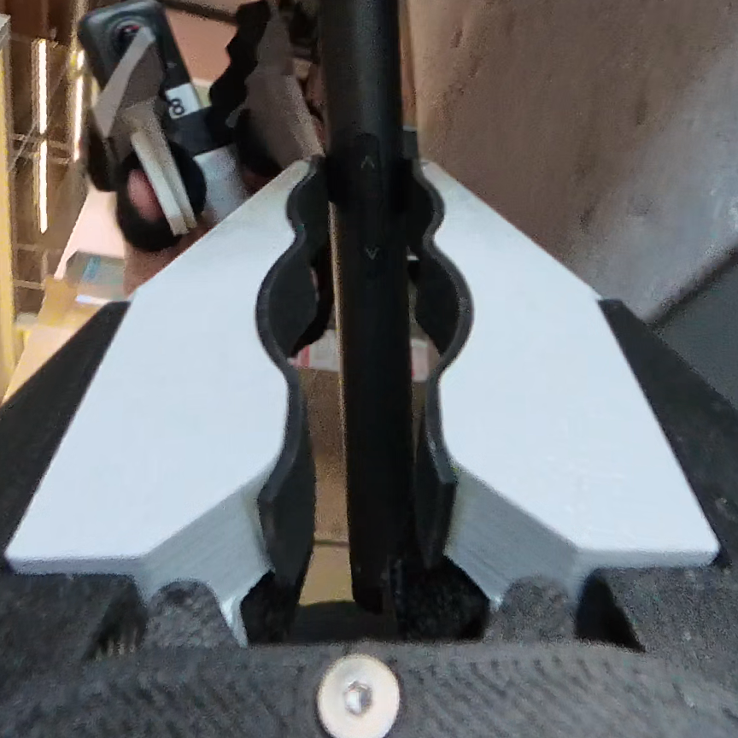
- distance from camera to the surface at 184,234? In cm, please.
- The distance from the camera to the surface at 184,234 is 28.6 cm.
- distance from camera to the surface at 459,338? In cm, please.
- The distance from the camera to the surface at 459,338 is 9.0 cm.
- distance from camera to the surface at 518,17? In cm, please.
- The distance from the camera to the surface at 518,17 is 18.5 cm.
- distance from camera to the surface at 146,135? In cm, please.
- The distance from the camera to the surface at 146,135 is 23.0 cm.
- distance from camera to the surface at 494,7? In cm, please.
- The distance from the camera to the surface at 494,7 is 20.3 cm.
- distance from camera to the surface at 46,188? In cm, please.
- The distance from the camera to the surface at 46,188 is 476.4 cm.
